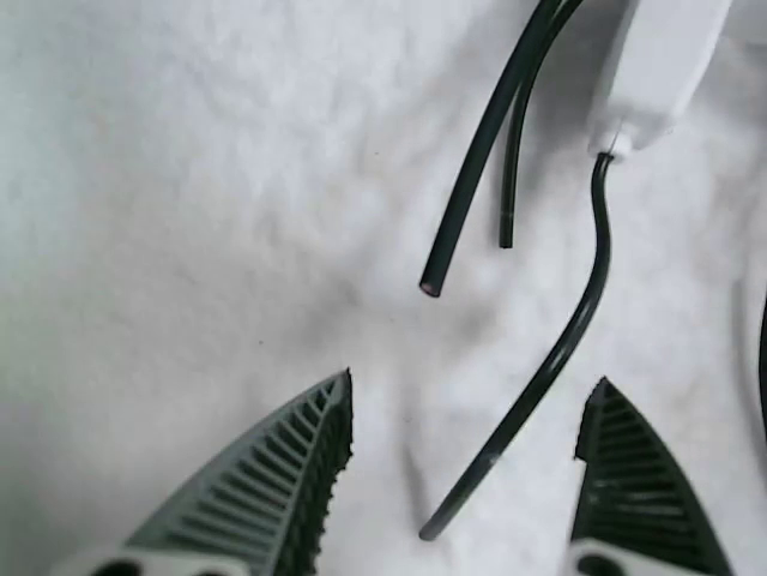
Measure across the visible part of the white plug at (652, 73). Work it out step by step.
True size: about 1.9 cm
Endpoints: (610, 56), (694, 90)
Size in pixels = sqrt((694 - 610)^2 + (90 - 56)^2) = 91 px
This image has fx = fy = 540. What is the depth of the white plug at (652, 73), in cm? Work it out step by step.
Depth = focal length * true size / size in pixels = 540 * 1.9 / 91 = 11.3 cm
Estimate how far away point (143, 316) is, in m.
0.162
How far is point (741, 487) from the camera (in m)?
0.148
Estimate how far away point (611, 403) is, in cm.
10.7
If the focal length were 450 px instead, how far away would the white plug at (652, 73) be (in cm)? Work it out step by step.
Depth = focal length * true size / size in pixels = 450 * 1.9 / 91 = 9.4 cm
